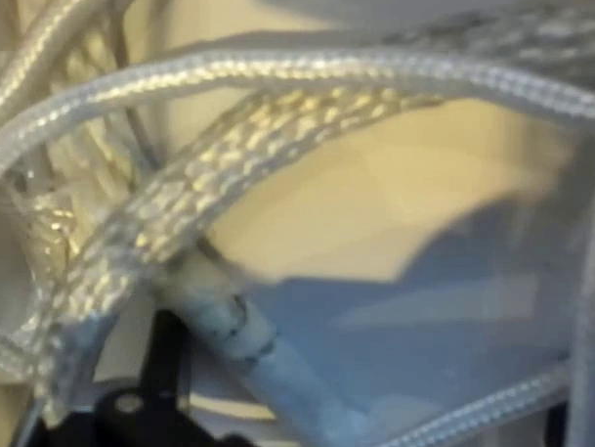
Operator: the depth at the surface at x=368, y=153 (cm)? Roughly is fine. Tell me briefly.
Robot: The surface at x=368, y=153 appears at a camera distance of 15 cm.
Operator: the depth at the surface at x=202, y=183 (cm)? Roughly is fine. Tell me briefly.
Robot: The surface at x=202, y=183 appears at a camera distance of 14 cm.
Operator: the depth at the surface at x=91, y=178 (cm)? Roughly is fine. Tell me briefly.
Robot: The surface at x=91, y=178 appears at a camera distance of 15 cm.
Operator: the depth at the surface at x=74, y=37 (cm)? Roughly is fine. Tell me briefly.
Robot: The surface at x=74, y=37 appears at a camera distance of 15 cm.
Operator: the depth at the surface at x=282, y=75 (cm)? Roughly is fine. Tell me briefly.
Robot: The surface at x=282, y=75 appears at a camera distance of 13 cm.
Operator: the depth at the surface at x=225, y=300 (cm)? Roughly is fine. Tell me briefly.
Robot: The surface at x=225, y=300 appears at a camera distance of 15 cm.
